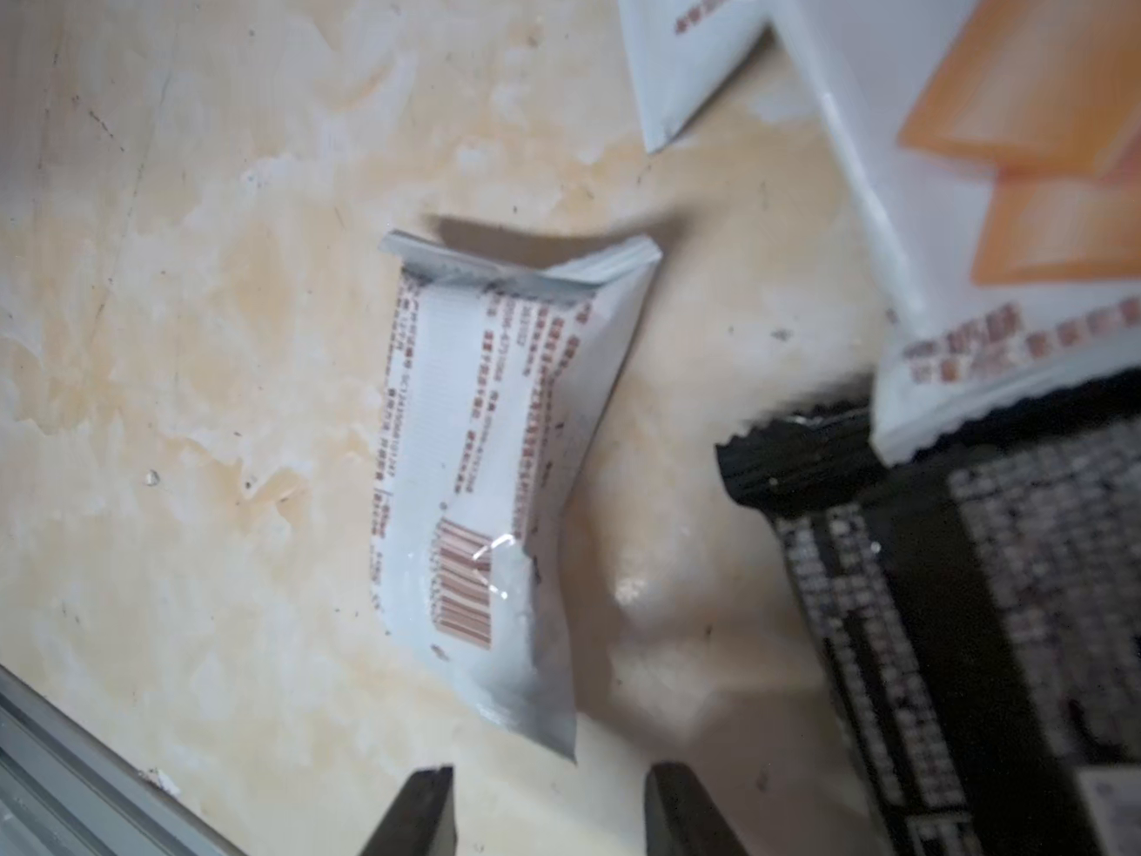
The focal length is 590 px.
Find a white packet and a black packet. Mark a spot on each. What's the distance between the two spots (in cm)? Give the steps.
White packet: pixel (695, 16), depth ≈ 7.9 cm
Black packet: pixel (1119, 853), depth ≈ 6.5 cm
Gap across the image ≈ 10.7 cm
Depth gap = 7.9 − 6.5 = 1.4 cm
Distance = √(gap across the image² + depth gap²) = √(10.7² + 1.4²) = 10.8 cm
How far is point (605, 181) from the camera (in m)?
0.101
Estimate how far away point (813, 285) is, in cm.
8.7
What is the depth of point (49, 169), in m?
0.194
